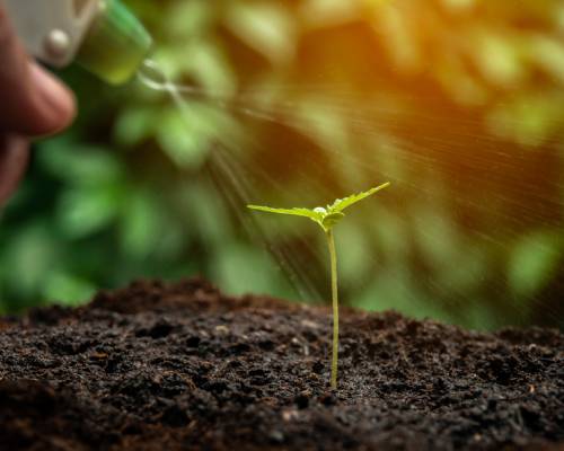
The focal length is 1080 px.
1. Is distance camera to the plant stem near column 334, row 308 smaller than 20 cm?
Nope
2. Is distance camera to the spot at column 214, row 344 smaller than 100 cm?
Yep
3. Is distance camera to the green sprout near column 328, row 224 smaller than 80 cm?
Yep
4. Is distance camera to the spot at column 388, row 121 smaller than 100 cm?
Yep
